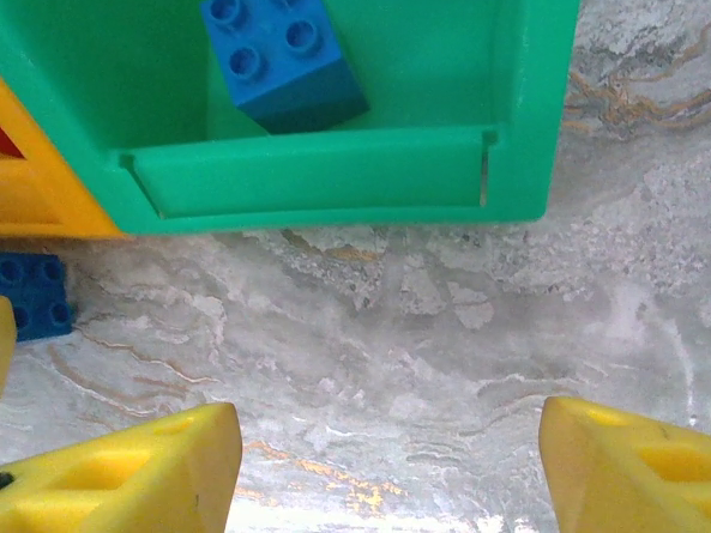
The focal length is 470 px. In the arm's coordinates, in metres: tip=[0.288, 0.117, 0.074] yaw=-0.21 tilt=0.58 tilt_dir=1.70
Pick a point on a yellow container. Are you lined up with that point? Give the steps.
Yellow container: at (43, 198)
Where the gripper would land: (427, 374)
Offset right in the image ≈ -0.104 m
Offset up in the image ≈ 0.055 m
Image right, in the arm's axes = (cos(yaw), sin(yaw)) = (cos(-0.21), sin(-0.21)) = (0.978, -0.208)
Image up, in the arm's axes = (-sin(yaw), cos(yaw)) = (0.208, 0.978)
Move = offset right · image right + offset up · image up = -0.104 · (0.978, -0.208) + 0.055 · (0.208, 0.978) = (-0.090, 0.075) m
New position = tip + move = (0.288, 0.117) + (-0.090, 0.075) = (0.198, 0.192) m
Length of the move = √((-0.090)² + 0.075²) = 0.117 m
Lined up (within 0.02 m)? 0.117 ≥ 0.02, so no
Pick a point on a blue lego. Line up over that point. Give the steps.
Blue lego: at (289, 77)
Where the gripper would land: (427, 374)
Offset right in the image ≈ -0.027 m
Offset up in the image ≈ 0.081 m
Image right, in the arm's axes = (cos(yaw), sin(yaw)) = (cos(-0.21), sin(-0.21)) = (0.978, -0.208)
Image up, in the arm's axes = (-sin(yaw), cos(yaw)) = (0.208, 0.978)
Move = offset right · image right + offset up · image up = -0.027 · (0.978, -0.208) + 0.081 · (0.208, 0.978) = (-0.010, 0.085) m
New position = tip + move = (0.288, 0.117) + (-0.010, 0.085) = (0.278, 0.202) m
Length of the move = √((-0.010)² + 0.085²) = 0.086 m
Already lined up (within 0.02 m)? 0.086 ≥ 0.02, so no
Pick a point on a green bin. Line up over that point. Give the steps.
Green bin: at (459, 62)
Where the gripper would land: (427, 374)
Offset right in the image ≈ 0.013 m
Offset up in the image ≈ 0.100 m
Image right, in the arm's axes = (cos(yaw), sin(yaw)) = (cos(-0.21), sin(-0.21)) = (0.978, -0.208)
Image up, in the arm's axes = (-sin(yaw), cos(yaw)) = (0.208, 0.978)
Move = offset right · image right + offset up · image up = 0.013 · (0.978, -0.208) + 0.100 · (0.208, 0.978) = (0.034, 0.095) m
New position = tip + move = (0.288, 0.117) + (0.034, 0.095) = (0.322, 0.212) m
Length of the move = √(0.034² + 0.095²) = 0.101 m
Already lined up (within 0.02 m)? 0.101 ≥ 0.02, so no
